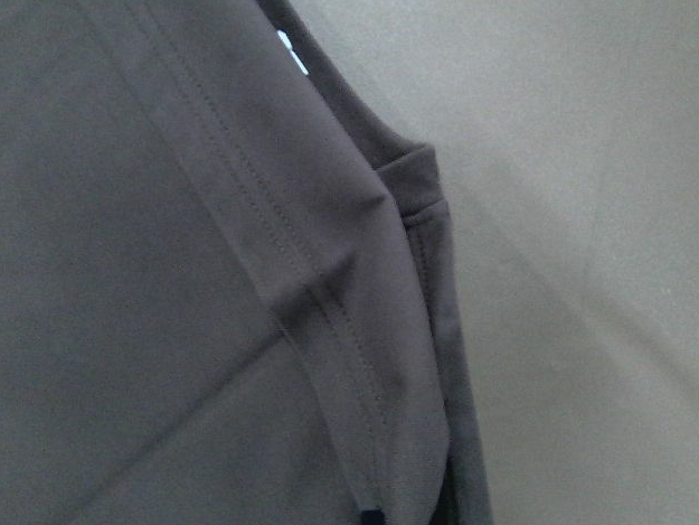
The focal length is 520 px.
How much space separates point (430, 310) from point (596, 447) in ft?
0.23

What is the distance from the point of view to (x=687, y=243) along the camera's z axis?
0.16 metres

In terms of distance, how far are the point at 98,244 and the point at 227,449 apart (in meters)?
0.09

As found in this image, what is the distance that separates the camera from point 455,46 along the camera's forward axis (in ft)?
0.58

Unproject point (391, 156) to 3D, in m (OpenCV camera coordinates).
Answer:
(0.015, -0.037, 0.178)

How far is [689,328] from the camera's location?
0.16m

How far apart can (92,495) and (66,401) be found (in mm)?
36

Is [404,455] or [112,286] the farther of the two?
[112,286]

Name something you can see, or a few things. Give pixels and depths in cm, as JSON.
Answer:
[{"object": "white neck tag", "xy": [292, 53], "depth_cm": 18.4}]

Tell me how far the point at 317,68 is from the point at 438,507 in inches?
6.05

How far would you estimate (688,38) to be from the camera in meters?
0.17

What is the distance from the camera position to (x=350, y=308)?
17.6cm

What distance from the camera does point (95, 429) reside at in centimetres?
19.1

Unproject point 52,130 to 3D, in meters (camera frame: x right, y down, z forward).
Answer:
(-0.112, -0.050, 0.195)

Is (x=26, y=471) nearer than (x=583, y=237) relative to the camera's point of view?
No

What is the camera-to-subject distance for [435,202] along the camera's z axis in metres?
0.17

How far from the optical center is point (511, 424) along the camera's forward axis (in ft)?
0.55
